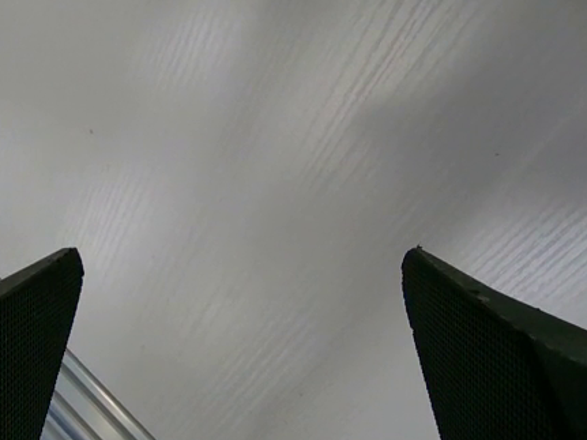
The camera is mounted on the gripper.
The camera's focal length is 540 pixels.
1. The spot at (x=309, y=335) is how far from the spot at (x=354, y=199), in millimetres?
77 mm
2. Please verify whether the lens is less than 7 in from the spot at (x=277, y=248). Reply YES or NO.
NO
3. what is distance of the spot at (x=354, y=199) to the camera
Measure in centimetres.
23.3 cm
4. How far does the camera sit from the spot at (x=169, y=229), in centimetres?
28.5 cm
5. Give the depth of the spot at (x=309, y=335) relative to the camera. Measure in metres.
0.268 m
